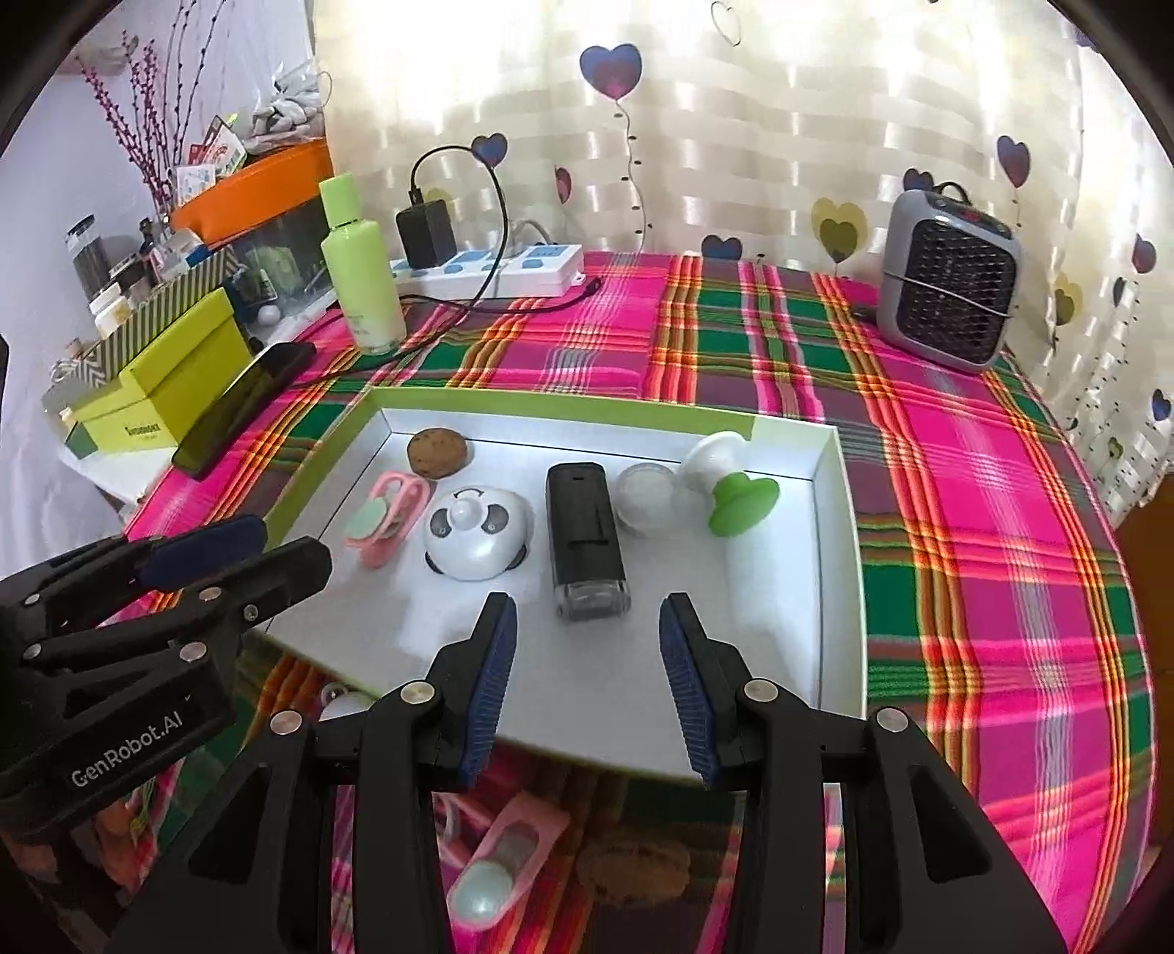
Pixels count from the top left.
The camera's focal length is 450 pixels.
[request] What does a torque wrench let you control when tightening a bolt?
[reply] It lets you control how much turning force is applied to the bolt.
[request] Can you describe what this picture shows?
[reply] Black gripper jaws reach toward a shallow white box holding several small objects, on a table with a bright plaid cloth in front of a heart-patterned curtain.
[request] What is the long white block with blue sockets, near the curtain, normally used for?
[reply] It is used to supply electricity to several plugged-in devices at once.
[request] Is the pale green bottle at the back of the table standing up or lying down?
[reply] Standing upright
[request] Quick check: the black lighter-like case seen at (x=585, y=547) wider than 5.1 centimetres? Answer yes or no.
[reply] no
